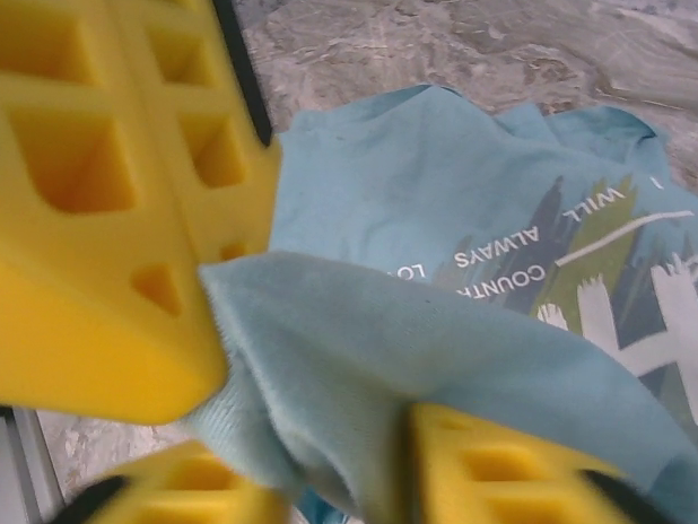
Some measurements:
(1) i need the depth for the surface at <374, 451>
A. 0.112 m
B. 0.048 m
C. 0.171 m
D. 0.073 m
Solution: D
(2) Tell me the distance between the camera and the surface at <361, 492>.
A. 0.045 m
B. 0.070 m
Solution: B
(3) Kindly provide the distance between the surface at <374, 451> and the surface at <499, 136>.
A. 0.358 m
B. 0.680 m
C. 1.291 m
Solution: A
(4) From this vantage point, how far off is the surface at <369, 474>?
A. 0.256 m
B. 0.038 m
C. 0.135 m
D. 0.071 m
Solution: D
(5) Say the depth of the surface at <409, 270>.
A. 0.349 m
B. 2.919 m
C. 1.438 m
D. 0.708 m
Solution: A
